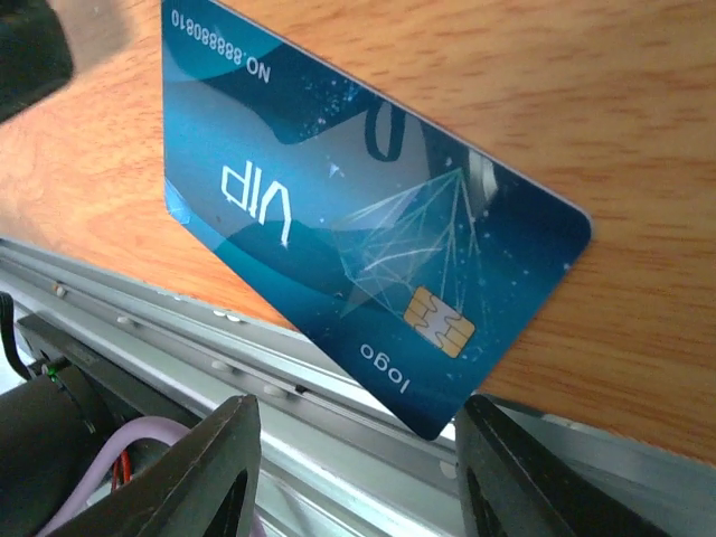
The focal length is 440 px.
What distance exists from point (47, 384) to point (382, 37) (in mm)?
223

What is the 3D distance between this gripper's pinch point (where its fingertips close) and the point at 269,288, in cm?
3.5

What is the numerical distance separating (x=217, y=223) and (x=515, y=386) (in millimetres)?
70

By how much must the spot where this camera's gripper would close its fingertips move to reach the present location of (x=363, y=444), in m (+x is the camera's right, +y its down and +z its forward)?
(0.002, 0.013, 0.020)

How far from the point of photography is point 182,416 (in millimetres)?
156

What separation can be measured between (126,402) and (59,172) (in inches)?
3.54

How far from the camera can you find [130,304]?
215mm

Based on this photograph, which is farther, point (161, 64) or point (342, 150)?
point (161, 64)

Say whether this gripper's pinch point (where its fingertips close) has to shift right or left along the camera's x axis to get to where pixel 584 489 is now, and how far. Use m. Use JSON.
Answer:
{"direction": "right", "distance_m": 0.030}

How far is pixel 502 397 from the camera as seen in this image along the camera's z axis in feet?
0.225

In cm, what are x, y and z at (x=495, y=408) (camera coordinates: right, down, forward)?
(2.5, 2.5, 7.7)

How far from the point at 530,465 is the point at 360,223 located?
4.5cm

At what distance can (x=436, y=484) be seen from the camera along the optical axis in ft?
0.331

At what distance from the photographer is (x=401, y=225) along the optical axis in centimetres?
6.7

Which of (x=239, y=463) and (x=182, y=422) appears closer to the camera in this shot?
(x=239, y=463)

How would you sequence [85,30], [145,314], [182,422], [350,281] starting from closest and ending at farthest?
1. [350,281]
2. [85,30]
3. [182,422]
4. [145,314]

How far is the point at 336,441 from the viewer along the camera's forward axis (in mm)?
119

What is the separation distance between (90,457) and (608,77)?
235mm

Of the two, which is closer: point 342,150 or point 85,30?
point 342,150

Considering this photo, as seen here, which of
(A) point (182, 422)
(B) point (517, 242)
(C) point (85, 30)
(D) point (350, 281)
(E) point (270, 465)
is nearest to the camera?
(B) point (517, 242)

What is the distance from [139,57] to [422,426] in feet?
0.318

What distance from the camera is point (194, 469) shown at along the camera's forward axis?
6.4 centimetres

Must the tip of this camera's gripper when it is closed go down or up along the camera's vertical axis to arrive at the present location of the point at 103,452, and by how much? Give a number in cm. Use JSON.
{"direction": "down", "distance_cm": 4.7}

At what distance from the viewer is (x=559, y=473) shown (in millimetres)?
61

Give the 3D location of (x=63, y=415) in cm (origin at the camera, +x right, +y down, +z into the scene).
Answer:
(-12.9, 6.7, 19.3)

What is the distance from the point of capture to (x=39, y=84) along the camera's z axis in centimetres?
8.6

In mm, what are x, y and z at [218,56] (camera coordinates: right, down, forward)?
(-24, -37, 78)
